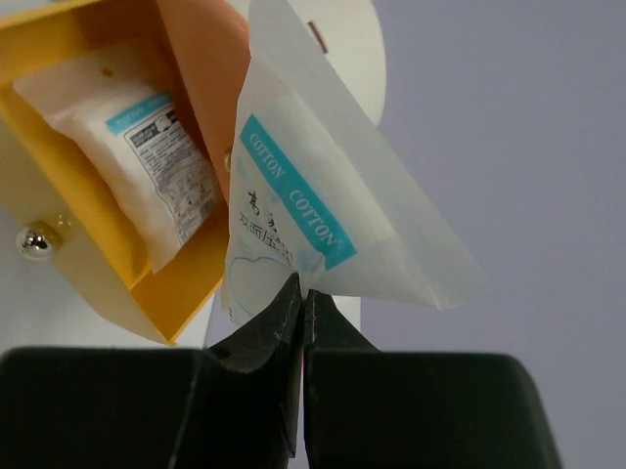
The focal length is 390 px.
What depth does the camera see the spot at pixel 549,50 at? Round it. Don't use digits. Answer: Forty-four centimetres
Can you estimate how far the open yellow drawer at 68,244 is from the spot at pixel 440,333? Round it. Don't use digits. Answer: Thirty-nine centimetres
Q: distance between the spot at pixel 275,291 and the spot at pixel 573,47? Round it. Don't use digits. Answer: Forty-seven centimetres
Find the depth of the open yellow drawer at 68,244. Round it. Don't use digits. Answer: Twenty-three centimetres
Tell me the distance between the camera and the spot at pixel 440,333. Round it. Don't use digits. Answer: Forty-six centimetres
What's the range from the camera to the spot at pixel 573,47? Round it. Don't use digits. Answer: Forty-three centimetres
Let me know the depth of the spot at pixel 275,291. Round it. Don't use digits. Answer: Fifteen centimetres
